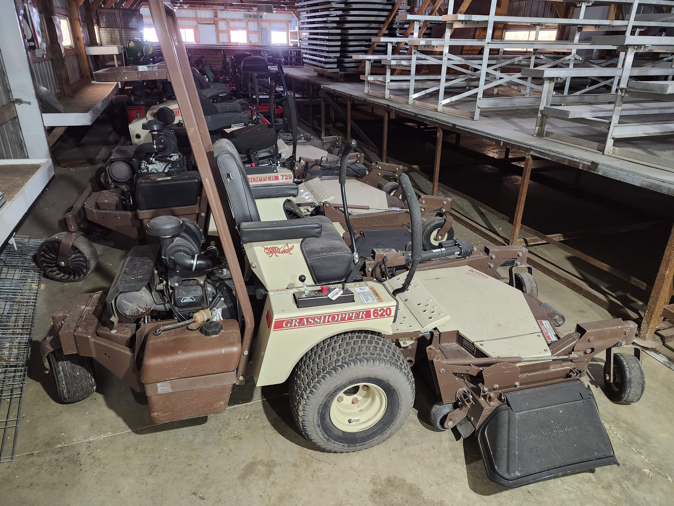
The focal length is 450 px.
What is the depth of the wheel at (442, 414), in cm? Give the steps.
Edges: (441, 400), (434, 428)
Actual size ≈ 12.6 cm
Size in the image = √((441 − 434)² + (428 − 400)²) = 29 px
Depth = focal length × actual size / size in the image = 450 × 12.6 / 29 = 195.5 cm
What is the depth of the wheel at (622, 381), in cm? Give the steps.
Edges: (624, 353), (624, 403)
Actual size ≈ 24.1 cm
Size in the image = 403 − 353 = 50 px
Depth = focal length × actual size / size in the image = 450 × 24.1 / 50 = 216.9 cm
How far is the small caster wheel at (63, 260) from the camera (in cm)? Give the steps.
Edges: (37, 257), (97, 257)
Actual size ≈ 43.5 cm
Size in the image = 97 − 37 = 60 px
Depth = focal length × actual size / size in the image = 450 × 43.5 / 60 = 326.2 cm
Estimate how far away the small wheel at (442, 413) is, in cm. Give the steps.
Edges: (442, 401), (435, 428)
Actual size ≈ 12.5 cm
Size in the image = √((442 − 435)² + (428 − 401)²) = 28 px
Depth = focal length × actual size / size in the image = 450 × 12.5 / 28 = 200.9 cm
